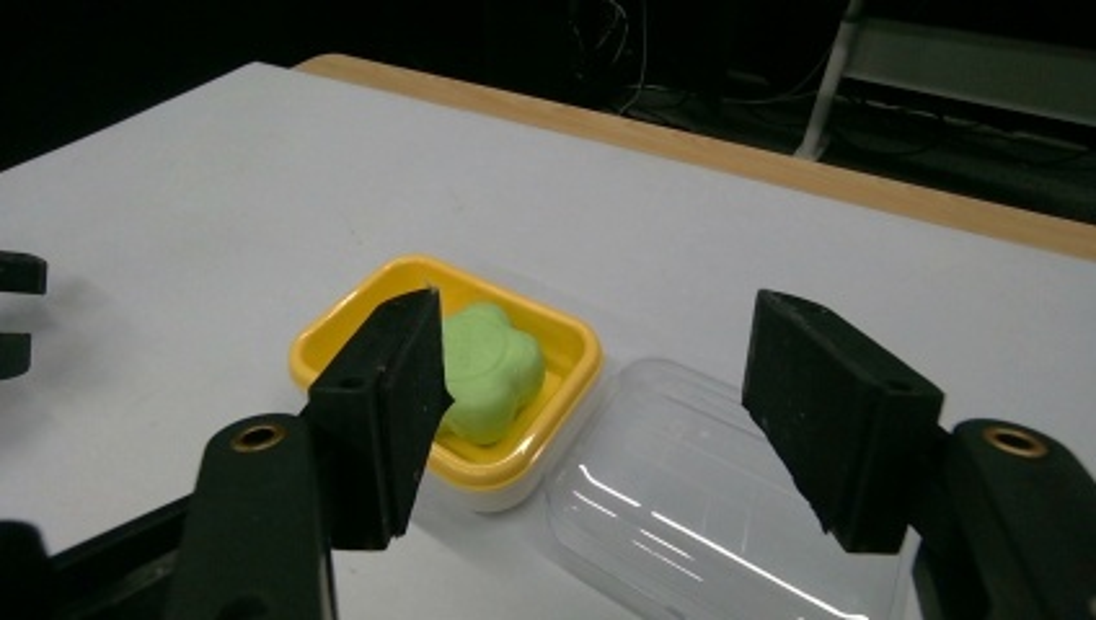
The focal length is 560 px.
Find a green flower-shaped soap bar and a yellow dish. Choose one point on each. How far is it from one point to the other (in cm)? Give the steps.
Green flower-shaped soap bar: pixel (492, 355), depth ≈ 23.6 cm
Yellow dish: pixel (476, 468), depth ≈ 21.1 cm
Offset across the image ≈ 4.1 cm
Depth offset = 23.6 − 21.1 = 2.5 cm
Distance = √(offset across the image² + depth offset²) = √(4.1² + 2.5²) = 4.8 cm
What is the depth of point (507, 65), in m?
1.50
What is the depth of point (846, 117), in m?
1.73
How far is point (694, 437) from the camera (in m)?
0.25
